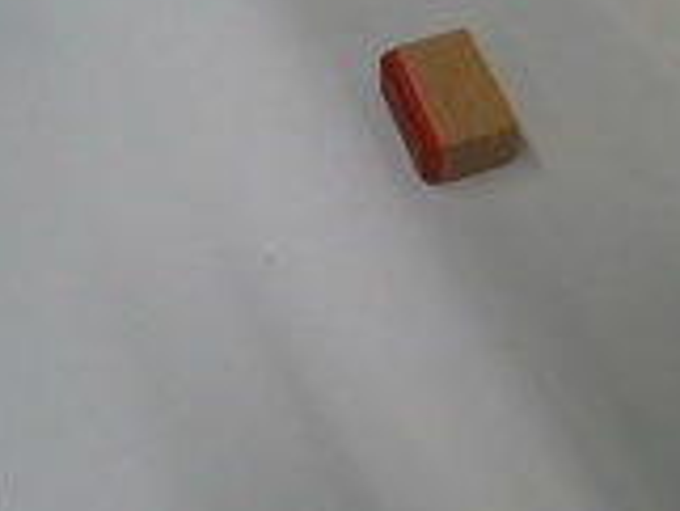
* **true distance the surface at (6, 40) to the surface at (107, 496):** 6 in.
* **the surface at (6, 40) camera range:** 11 in.
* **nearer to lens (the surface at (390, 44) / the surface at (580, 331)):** The surface at (580, 331).
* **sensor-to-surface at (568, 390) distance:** 8 in.
